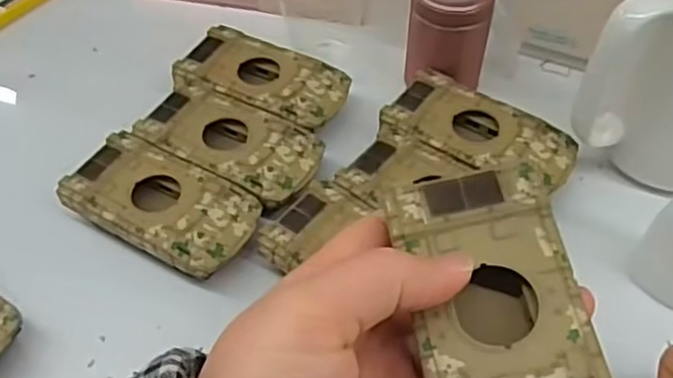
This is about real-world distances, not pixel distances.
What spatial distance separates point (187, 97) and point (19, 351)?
6.24 inches

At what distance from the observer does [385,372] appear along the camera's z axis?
0.22 meters

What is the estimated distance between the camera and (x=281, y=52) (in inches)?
15.95

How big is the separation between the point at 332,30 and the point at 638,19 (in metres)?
0.20

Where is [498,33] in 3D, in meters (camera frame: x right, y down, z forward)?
(0.096, -0.092, 0.417)

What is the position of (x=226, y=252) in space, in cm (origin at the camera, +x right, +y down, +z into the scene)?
(-5.1, 3.0, 31.7)

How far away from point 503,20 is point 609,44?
10.9 cm

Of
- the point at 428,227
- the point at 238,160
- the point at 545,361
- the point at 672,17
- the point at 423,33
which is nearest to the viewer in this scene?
the point at 545,361

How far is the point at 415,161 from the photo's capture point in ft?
1.15

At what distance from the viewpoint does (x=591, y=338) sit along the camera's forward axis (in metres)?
0.20

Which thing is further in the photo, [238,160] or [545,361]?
[238,160]

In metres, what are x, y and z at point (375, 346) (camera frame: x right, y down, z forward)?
(0.012, 0.051, 0.220)

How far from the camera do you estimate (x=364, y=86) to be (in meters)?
0.42

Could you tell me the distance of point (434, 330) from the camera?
0.663ft

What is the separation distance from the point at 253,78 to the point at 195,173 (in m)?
0.08

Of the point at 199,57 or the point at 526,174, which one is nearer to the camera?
the point at 526,174

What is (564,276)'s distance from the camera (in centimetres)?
20.5

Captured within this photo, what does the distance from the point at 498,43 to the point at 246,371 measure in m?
0.31

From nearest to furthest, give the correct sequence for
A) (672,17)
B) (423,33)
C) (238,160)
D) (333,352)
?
(333,352)
(672,17)
(238,160)
(423,33)

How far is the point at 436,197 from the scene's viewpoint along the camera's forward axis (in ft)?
0.72

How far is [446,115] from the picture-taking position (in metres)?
0.37

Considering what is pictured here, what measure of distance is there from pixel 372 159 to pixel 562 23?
0.529ft
